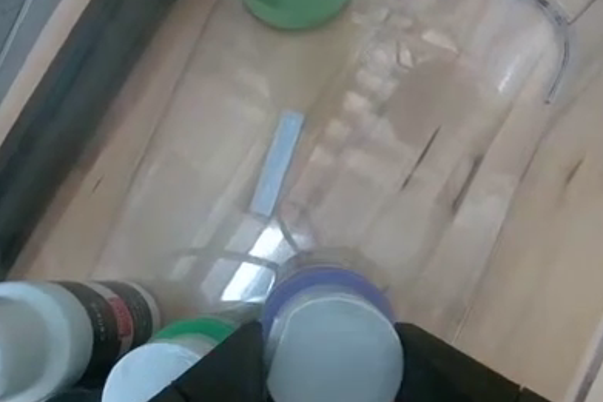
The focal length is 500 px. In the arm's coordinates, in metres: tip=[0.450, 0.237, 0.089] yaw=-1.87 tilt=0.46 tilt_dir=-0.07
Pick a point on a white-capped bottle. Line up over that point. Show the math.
White-capped bottle: at (329, 351)
Spot straight below the gripper: (339, 343)
Error right in the image ≈ -0.002 m
Error up in the image ≈ -0.001 m
Image right, in the arm's axes = (cos(yaw), sin(yaw)) = (cos(-1.87), sin(-1.87)) = (-0.295, -0.956)
Image up, in the arm's axes = (-sin(yaw), cos(yaw)) = (0.956, -0.295)
Move = error right · image right + error up · image up = -0.002 · (-0.295, -0.956) + (-0.001) · (0.956, -0.295) = (0.000, 0.002) m
Target = tip + move = (0.450, 0.237) + (0.000, 0.002) = (0.450, 0.239) m
Length of the move = √(0.000² + 0.002²) = 0.002 m
Lined up before moving (within 0.02 m)? 0.002 < 0.02, so yes
